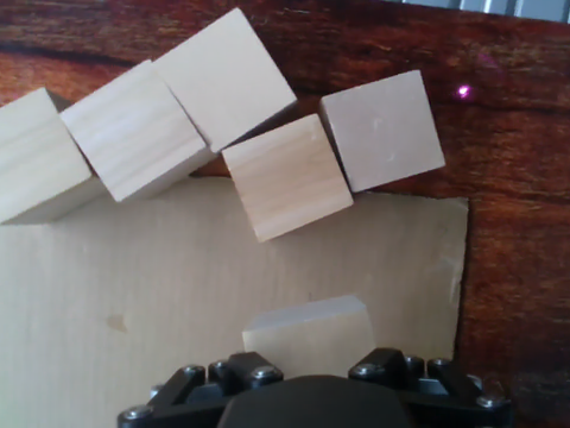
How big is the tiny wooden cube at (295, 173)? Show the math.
Real size ≈ 5.9 cm
Opposite edges: (241, 197), (334, 157)
Apparent size = √((334 − 241)² + (197 − 157)²) = 101 px
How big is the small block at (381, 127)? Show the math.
Real size ≈ 5.9 cm
Opposite edges: (368, 83), (397, 180)
Apparent size = √((397 − 368)² + (180 − 83)²) = 101 px
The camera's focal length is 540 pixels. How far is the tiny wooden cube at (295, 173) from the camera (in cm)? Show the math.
Distance = focal length × real size / apparent size = 540 × 5.9 / 101 = 31.5 cm
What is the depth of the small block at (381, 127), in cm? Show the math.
Distance = focal length × real size / apparent size = 540 × 5.9 / 101 = 31.5 cm
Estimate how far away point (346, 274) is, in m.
0.38
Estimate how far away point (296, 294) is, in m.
0.38
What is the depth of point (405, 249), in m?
0.38
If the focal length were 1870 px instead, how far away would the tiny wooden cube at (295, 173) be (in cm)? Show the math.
Distance = focal length × real size / apparent size = 1870 × 5.9 / 101 = 109.2 cm
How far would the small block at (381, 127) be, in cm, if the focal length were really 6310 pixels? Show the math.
Distance = focal length × real size / apparent size = 6310 × 5.9 / 101 = 368.6 cm
